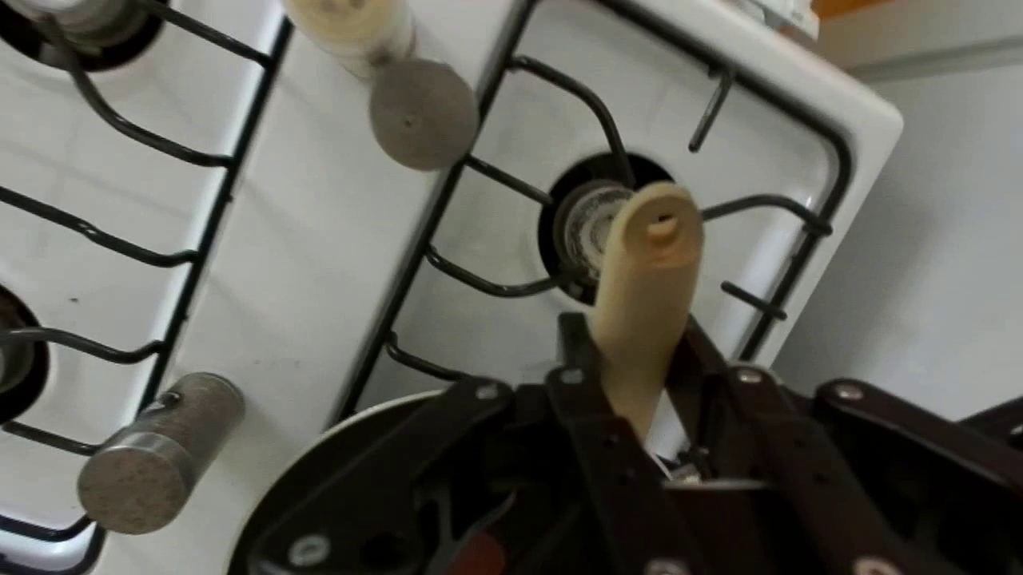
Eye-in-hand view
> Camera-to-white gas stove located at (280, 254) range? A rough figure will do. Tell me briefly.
Maybe 13 in.
